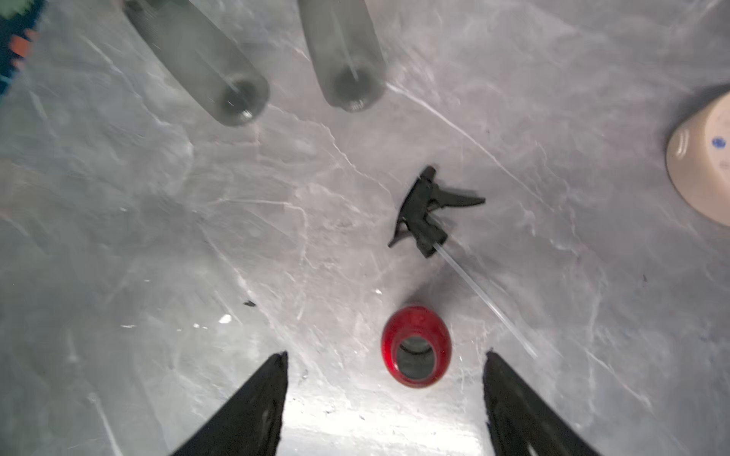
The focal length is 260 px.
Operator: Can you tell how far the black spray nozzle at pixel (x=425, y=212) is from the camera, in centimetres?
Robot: 27.3 cm
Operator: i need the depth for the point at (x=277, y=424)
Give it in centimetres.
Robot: 9.4 cm
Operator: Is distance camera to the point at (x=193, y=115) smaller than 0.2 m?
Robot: no
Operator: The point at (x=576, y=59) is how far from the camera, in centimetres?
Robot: 30.4 cm
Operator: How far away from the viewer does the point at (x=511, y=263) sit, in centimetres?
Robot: 26.2 cm
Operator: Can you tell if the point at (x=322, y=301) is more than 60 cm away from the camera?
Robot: no
